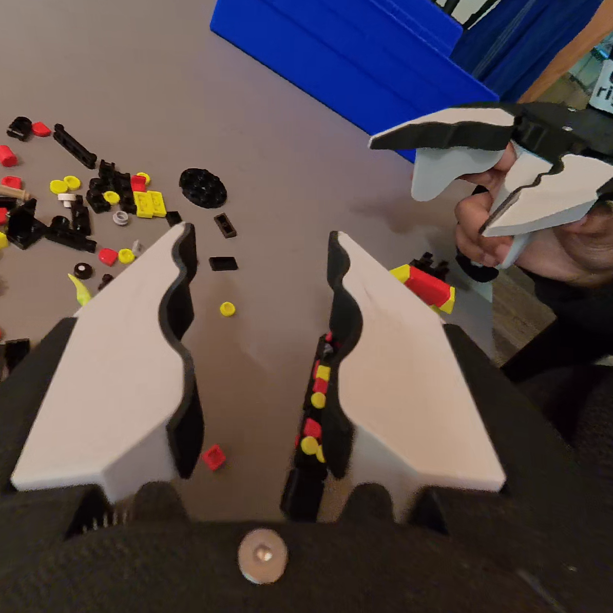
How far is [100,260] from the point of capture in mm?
192

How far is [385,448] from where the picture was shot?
2.76 inches

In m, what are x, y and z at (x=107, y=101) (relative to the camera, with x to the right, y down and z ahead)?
(-0.131, -0.134, 0.248)

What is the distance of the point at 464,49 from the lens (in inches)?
64.47

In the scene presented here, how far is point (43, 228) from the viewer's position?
0.179 metres

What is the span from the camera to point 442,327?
0.095m

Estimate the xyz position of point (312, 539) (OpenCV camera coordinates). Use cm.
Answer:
(0.0, 2.9, 5.5)

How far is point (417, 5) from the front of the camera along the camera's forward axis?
0.507m

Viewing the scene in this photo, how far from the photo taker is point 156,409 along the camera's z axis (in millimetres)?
72

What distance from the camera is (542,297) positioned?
367 millimetres

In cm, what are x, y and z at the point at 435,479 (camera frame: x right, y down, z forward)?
(1.9, 2.6, 6.7)

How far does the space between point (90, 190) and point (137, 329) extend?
0.501ft

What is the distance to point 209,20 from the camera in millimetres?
381
